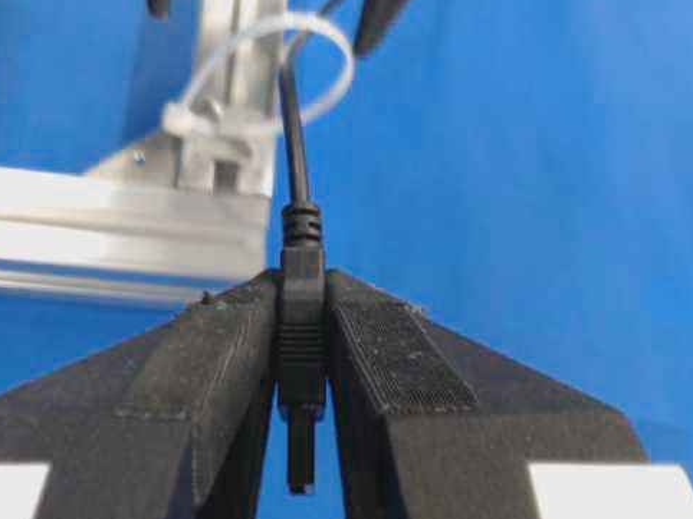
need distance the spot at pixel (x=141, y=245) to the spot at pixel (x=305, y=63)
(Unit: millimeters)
112 millimeters
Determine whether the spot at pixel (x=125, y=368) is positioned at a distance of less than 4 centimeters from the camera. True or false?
false
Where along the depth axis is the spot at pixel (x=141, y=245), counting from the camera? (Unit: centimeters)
26.6 centimeters
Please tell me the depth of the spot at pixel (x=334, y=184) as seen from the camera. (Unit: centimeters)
32.0 centimeters
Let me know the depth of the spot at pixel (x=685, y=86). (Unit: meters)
0.373 meters
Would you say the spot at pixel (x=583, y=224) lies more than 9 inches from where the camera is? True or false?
true
